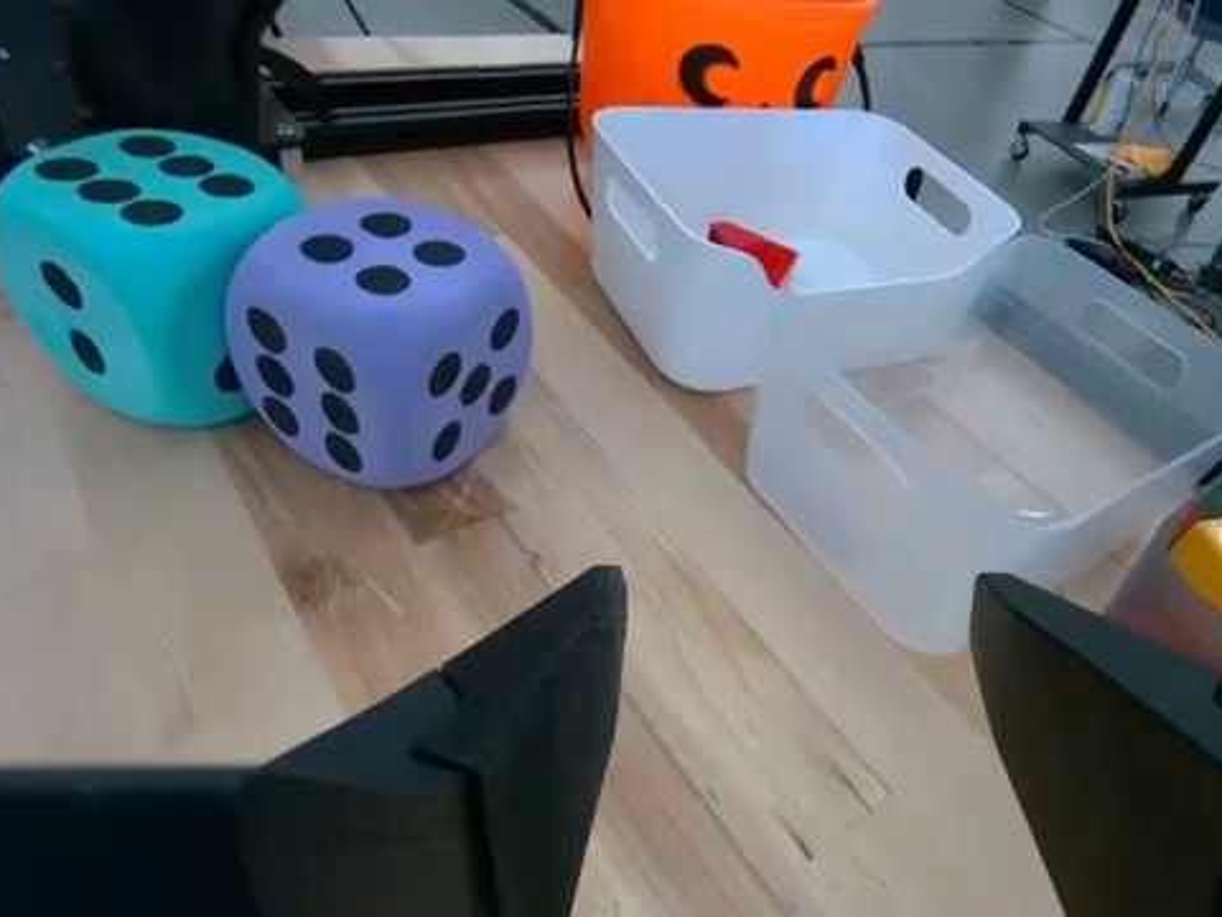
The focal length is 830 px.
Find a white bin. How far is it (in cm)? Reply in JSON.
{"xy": [996, 454], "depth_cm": 41.0}
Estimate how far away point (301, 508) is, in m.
0.30
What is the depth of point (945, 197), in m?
0.48
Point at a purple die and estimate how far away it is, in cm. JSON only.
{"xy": [375, 301], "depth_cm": 26.3}
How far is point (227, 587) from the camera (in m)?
0.27
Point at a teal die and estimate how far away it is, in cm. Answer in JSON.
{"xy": [131, 212], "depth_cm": 26.5}
